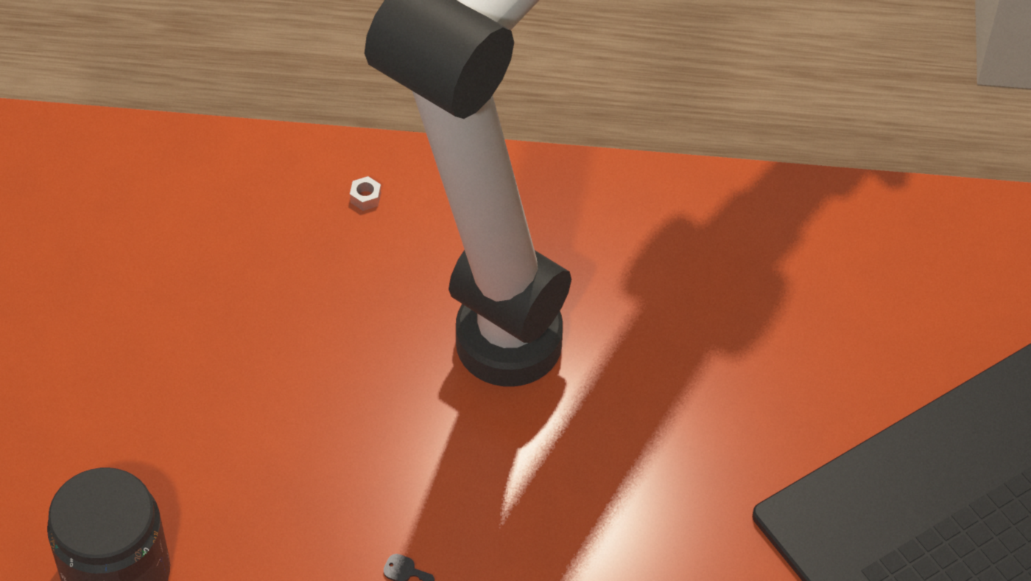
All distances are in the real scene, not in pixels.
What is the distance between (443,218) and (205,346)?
25.0cm

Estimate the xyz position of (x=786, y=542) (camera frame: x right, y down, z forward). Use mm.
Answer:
(223, 207, 1964)

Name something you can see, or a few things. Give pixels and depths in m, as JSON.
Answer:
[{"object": "key", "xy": [403, 569], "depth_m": 1.954}]

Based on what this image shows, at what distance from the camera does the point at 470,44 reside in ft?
5.297

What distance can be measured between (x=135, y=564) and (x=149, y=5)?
156.7 cm

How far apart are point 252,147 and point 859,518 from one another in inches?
26.06

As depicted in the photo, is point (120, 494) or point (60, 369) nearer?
point (120, 494)

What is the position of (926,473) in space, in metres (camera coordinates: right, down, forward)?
(0.346, 0.154, 2.003)

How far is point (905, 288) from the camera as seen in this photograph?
2.128 metres

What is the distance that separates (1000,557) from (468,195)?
0.544 metres

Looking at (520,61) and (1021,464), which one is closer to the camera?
(1021,464)

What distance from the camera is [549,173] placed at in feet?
7.210

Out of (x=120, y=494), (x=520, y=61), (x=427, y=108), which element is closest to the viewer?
(x=427, y=108)

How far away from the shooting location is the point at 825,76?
10.628ft

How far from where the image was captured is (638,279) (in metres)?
2.130

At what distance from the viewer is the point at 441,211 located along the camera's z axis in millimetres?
2171

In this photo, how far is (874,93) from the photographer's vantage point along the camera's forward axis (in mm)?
3223

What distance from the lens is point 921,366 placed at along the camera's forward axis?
2080mm
